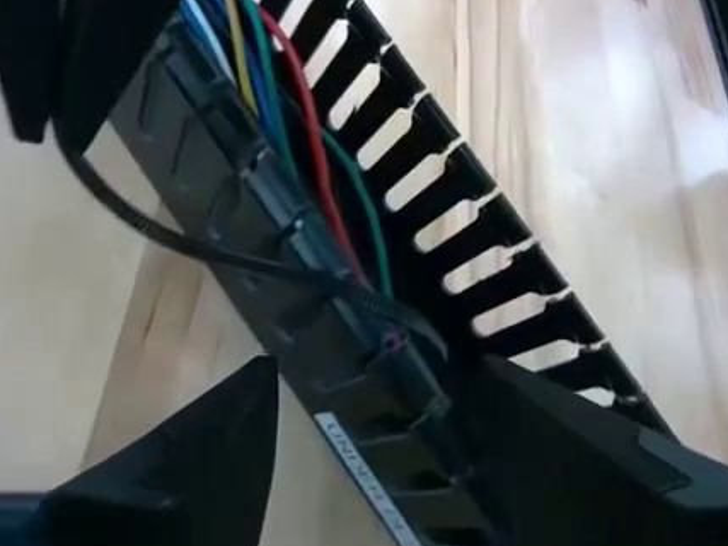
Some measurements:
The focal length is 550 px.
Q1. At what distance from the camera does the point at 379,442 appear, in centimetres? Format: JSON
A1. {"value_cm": 12}

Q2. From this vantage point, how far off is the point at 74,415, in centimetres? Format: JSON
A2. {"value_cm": 12}

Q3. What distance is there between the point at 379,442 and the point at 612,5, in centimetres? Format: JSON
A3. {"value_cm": 31}

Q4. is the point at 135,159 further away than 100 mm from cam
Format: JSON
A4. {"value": true}

